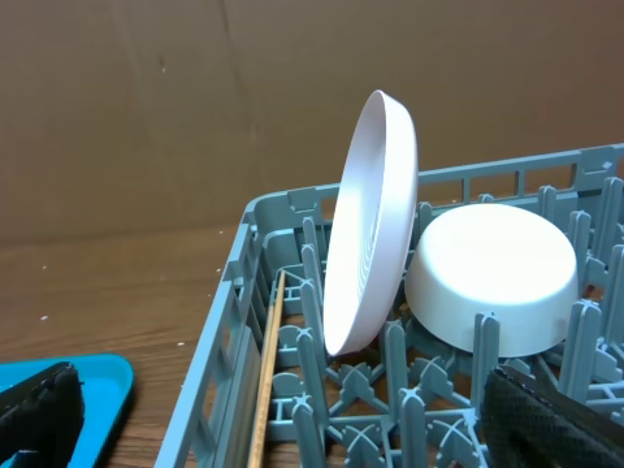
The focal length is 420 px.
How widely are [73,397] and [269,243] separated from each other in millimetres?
358

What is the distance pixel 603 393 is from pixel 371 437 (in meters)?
0.15

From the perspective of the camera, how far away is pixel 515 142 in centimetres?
58.1

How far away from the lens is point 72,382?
0.287 ft

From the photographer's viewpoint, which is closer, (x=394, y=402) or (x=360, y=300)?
(x=360, y=300)

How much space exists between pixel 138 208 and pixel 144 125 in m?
0.14

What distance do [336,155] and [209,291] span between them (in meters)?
0.26

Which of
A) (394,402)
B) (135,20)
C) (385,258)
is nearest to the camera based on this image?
(385,258)

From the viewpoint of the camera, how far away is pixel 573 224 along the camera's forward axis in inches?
13.21

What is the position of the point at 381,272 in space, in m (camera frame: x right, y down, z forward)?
(0.035, 0.019, 0.219)

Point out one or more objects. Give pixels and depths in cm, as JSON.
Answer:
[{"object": "wooden chopstick", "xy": [265, 377], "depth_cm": 30.7}]

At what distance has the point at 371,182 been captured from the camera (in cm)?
35.8

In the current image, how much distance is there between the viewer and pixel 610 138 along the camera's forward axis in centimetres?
57.4

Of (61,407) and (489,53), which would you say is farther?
(489,53)

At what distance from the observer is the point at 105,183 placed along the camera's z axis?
64.5cm

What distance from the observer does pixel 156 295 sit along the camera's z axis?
0.49 meters

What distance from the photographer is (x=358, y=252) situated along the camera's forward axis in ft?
1.20

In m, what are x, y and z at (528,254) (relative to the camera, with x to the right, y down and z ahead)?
(0.138, 0.013, 0.280)
